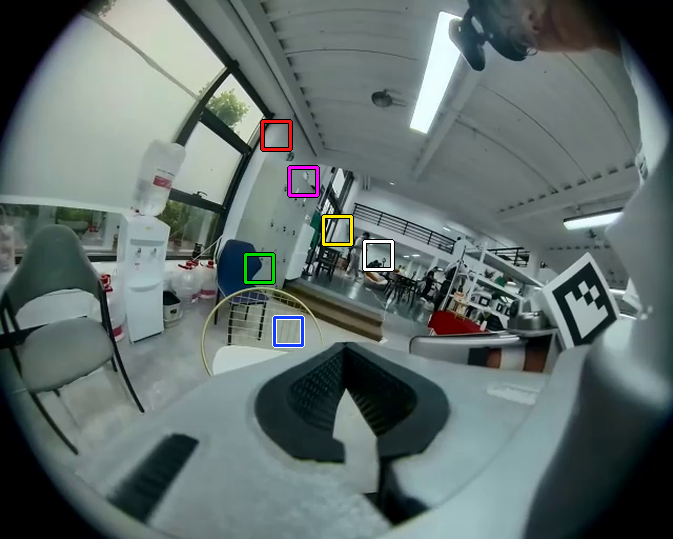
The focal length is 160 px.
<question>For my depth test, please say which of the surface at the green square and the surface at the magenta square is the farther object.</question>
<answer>the surface at the magenta square</answer>
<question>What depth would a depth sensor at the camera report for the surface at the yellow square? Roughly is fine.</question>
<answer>432cm</answer>
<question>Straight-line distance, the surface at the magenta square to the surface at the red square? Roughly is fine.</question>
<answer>72cm</answer>
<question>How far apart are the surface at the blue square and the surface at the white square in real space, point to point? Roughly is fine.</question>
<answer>325cm</answer>
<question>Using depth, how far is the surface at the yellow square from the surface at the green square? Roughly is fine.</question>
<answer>309cm</answer>
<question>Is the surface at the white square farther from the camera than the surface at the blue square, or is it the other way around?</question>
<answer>the surface at the white square</answer>
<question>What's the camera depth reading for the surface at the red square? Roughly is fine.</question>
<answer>160cm</answer>
